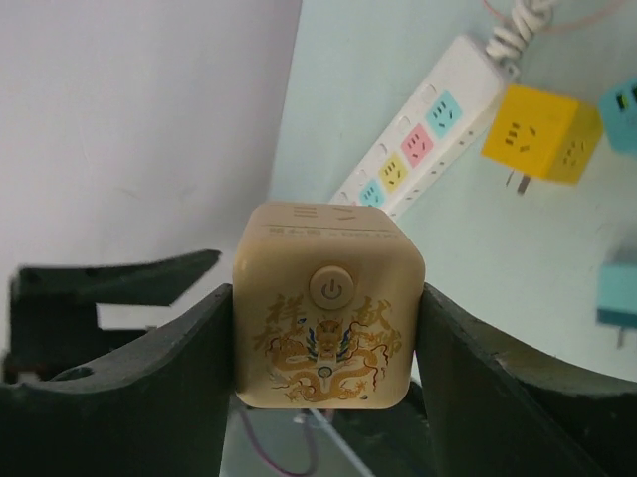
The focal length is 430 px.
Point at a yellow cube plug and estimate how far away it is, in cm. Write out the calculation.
Location: (545, 133)
Endpoints: (496, 116), (591, 152)
Size in pixels = √((591 - 496)² + (152 - 116)²) = 102 px
Physical size ≈ 7.6 cm
Depth = focal length × physical size / size in pixels = 430 × 7.6 / 102 = 32.0 cm
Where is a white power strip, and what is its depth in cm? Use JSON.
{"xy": [446, 114], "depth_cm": 40.9}
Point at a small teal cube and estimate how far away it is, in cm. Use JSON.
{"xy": [636, 287], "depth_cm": 28.6}
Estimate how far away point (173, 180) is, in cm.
73.1
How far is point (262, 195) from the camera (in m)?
0.797
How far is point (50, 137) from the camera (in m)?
0.611
